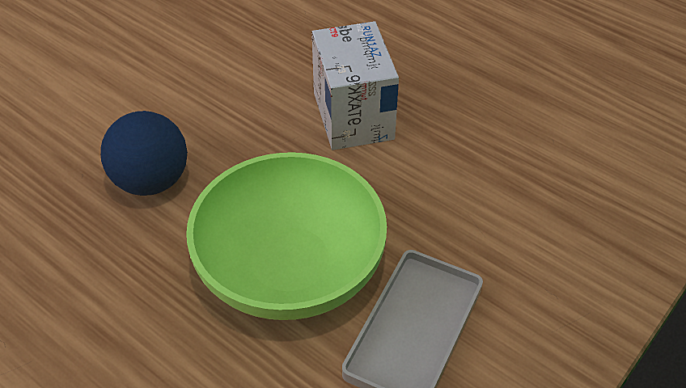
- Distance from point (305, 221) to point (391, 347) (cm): 12.7
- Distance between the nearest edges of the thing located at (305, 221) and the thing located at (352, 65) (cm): 4.7
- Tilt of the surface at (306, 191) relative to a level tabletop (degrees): 41
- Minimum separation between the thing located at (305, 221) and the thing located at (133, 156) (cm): 3.7
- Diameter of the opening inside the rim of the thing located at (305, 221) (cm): 13.4
